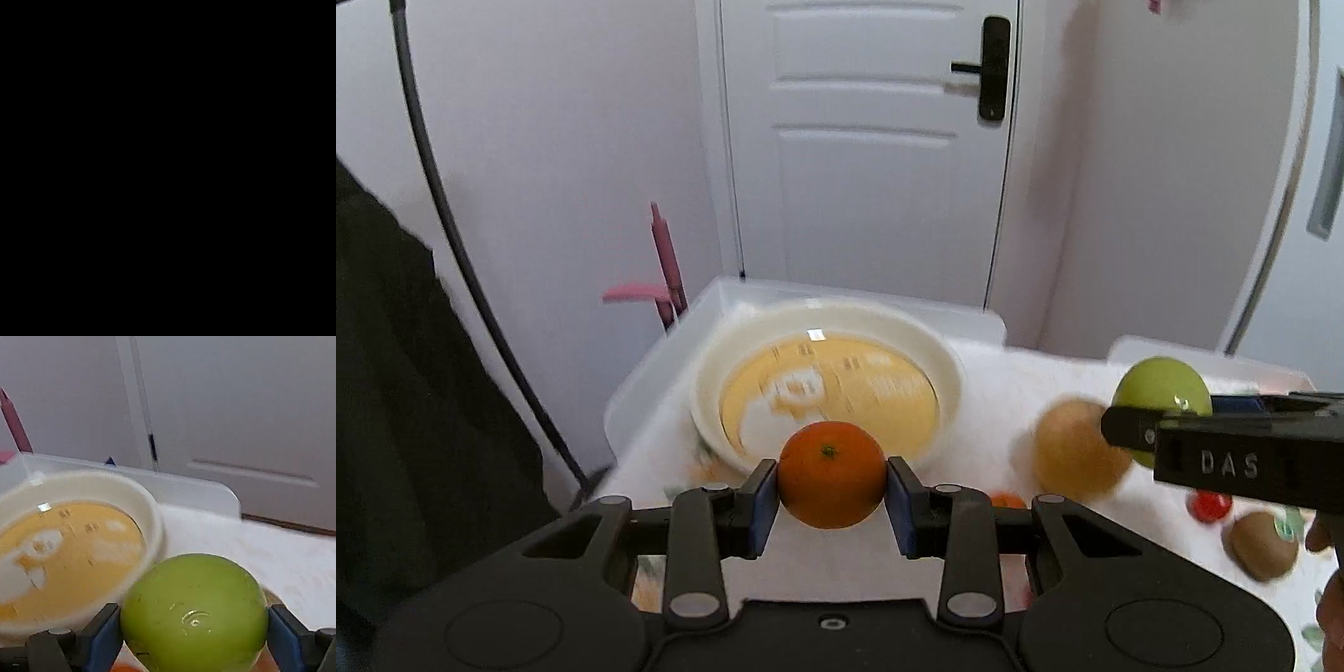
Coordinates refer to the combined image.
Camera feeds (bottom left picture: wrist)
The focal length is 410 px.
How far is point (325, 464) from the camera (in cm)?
125.8
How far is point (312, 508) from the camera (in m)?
1.392
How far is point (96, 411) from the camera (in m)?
1.274
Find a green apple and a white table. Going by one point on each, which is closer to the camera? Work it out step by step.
Green apple: at (193, 622), depth ≈ 11.6 cm
White table: at (324, 557), depth ≈ 32.2 cm
Comparison: 11.6 < 32.2
Closer to the camera: green apple
